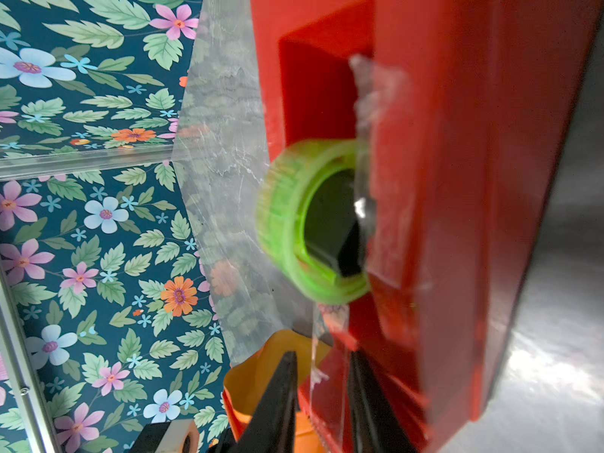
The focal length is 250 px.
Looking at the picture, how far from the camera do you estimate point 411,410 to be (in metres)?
0.078

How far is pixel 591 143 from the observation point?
62 mm

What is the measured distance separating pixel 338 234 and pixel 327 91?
1.53 inches

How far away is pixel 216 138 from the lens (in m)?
0.340

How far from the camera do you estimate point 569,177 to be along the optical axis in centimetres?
6.8

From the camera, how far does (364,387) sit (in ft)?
0.260

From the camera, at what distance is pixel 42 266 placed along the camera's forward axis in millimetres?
650

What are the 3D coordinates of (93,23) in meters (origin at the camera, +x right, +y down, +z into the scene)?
(-0.249, -0.229, 0.320)

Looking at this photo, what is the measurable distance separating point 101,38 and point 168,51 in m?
0.076

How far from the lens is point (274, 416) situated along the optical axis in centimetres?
7.0

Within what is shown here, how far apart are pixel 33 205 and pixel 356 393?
34.01 inches

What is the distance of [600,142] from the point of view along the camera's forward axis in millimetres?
61

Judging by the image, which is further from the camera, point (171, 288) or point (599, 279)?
point (171, 288)

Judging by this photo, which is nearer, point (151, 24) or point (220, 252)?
point (151, 24)

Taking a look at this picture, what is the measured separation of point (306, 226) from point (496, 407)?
12.2 cm

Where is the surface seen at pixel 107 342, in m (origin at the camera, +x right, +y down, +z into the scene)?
(-0.492, 0.277, 0.698)

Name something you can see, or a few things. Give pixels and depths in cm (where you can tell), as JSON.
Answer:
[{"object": "green roll", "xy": [296, 219], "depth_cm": 5.8}, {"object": "clear tape strip", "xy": [328, 377]}]

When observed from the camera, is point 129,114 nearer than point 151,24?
No
